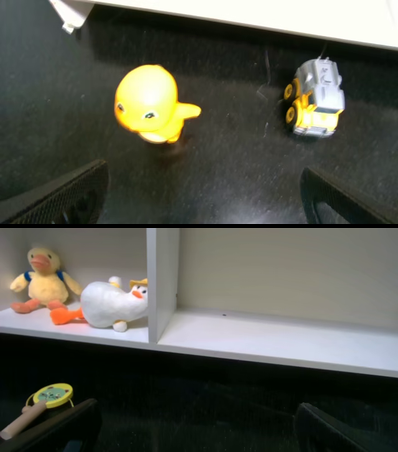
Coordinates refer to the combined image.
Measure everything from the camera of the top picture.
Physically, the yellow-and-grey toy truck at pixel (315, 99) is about 12 cm in length.
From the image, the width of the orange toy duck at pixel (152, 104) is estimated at 7 cm.
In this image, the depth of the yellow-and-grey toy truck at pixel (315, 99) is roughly 27 cm.
